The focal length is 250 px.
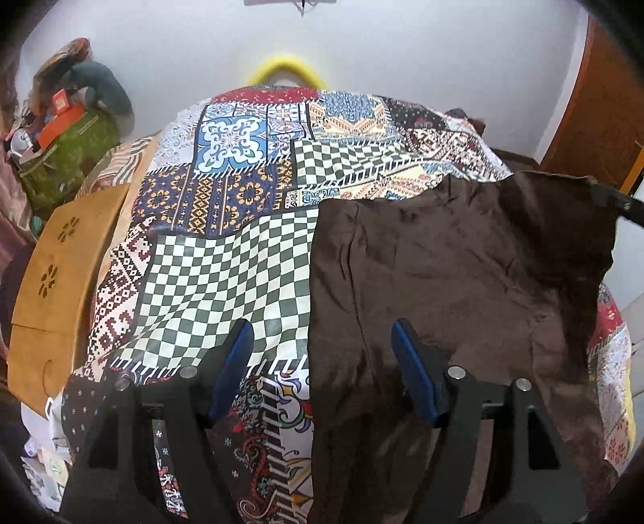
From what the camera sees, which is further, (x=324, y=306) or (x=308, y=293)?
(x=308, y=293)

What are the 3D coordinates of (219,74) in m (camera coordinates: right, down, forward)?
(-0.513, -0.915, 0.889)

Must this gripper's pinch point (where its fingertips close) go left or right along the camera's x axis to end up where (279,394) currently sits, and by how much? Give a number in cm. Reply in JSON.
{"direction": "left", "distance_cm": 3.1}

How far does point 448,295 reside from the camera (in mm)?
177

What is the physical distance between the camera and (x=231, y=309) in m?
0.24

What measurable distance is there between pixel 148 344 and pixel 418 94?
5.174 feet

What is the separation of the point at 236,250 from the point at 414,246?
207 mm

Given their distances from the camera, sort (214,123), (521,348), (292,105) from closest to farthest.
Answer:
(521,348)
(214,123)
(292,105)

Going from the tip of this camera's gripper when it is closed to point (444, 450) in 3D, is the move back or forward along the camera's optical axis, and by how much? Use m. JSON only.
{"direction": "back", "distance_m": 0.089}

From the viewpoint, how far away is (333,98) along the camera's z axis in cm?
47.0

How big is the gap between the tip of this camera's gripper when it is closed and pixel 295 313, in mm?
73

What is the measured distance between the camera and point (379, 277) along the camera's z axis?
0.641 ft

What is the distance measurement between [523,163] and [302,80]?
1.96 metres

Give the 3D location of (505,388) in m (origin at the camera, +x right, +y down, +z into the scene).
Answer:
(0.064, 0.045, 0.061)

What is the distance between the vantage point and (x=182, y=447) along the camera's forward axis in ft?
0.13

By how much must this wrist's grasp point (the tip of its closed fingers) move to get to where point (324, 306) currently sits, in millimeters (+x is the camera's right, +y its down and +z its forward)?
(1, 0, 54)

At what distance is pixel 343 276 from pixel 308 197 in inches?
6.11

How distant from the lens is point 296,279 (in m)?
0.22

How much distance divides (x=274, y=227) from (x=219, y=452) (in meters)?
0.23

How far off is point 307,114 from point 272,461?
21.39 inches

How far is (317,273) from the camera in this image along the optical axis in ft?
0.68

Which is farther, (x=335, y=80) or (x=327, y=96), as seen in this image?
(x=335, y=80)

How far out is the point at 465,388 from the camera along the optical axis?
62 millimetres

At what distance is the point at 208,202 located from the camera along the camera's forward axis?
0.34 metres

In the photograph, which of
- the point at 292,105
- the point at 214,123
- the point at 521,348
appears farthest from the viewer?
the point at 292,105

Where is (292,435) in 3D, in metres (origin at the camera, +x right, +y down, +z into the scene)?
(-0.021, 0.122, 0.140)

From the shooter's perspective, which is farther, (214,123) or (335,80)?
(335,80)
